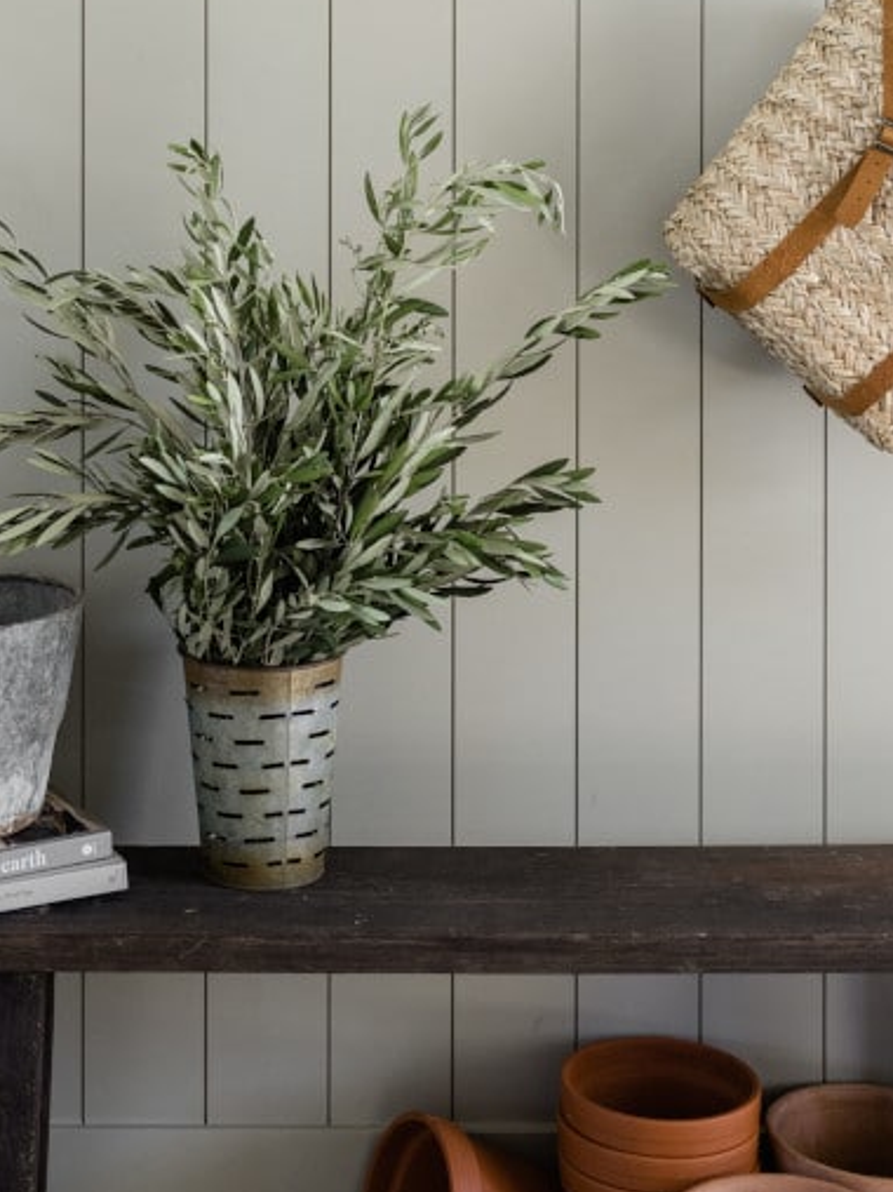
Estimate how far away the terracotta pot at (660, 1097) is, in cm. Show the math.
Opposite edges: (560, 1089), (762, 1106)
Actual size ~ 19.8 cm
Size in the image = sqrt((762 - 560)**2 + (1106 - 1089)**2) = 203 px
Focal length ~ 1740 px
Depth = focal length * actual size / size in the image = 1740 * 19.8 / 203 = 169.7 cm
